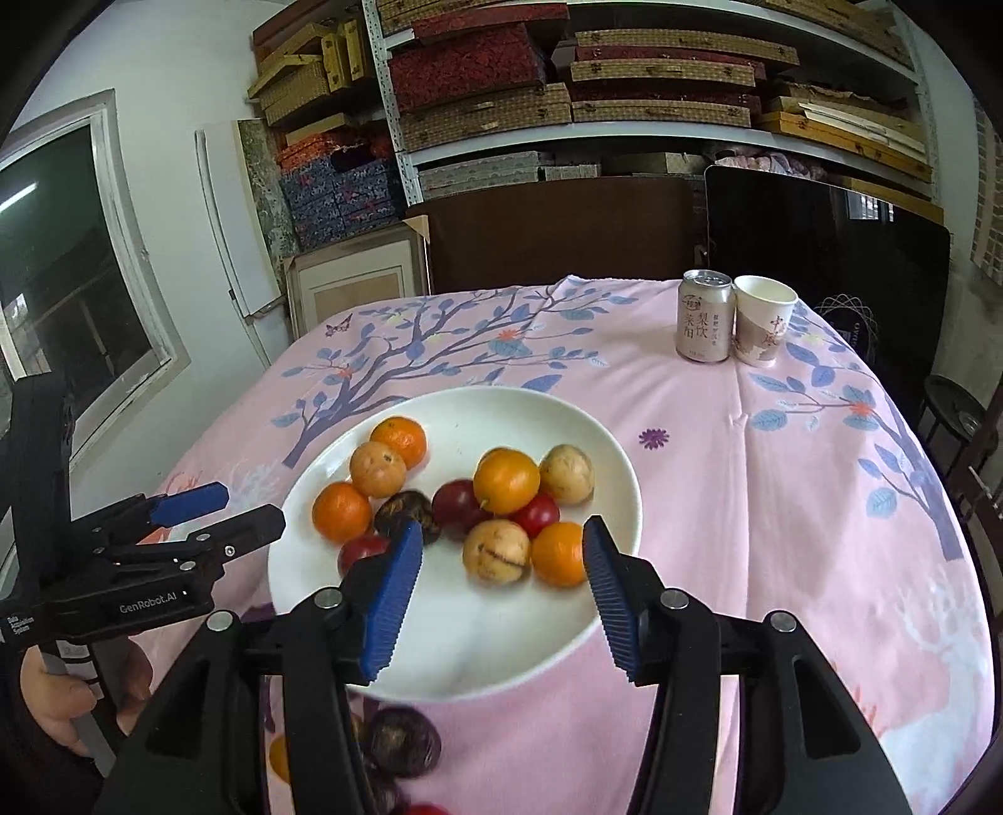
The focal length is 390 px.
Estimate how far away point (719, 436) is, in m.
0.289
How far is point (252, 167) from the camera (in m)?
1.025
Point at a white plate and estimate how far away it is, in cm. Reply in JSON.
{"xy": [602, 439], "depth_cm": 26.4}
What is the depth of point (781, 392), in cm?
30.7
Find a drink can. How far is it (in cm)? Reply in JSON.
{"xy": [704, 317], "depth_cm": 34.4}
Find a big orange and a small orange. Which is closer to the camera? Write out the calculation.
Big orange: at (506, 481), depth ≈ 21.7 cm
Small orange: at (400, 441), depth ≈ 29.2 cm
Compare the depths: 21.7 < 29.2
Answer: big orange
